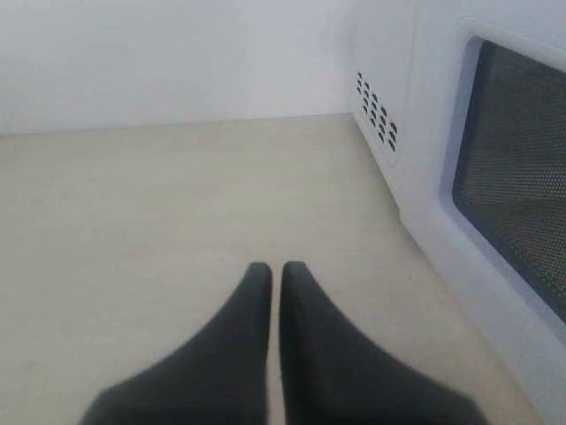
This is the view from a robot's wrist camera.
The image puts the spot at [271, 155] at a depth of five hundred sixty-six millimetres.
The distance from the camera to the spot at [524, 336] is two hundred fifty-five millimetres.
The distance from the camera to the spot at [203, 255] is four hundred seven millimetres.
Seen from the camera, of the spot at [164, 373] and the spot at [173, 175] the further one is the spot at [173, 175].
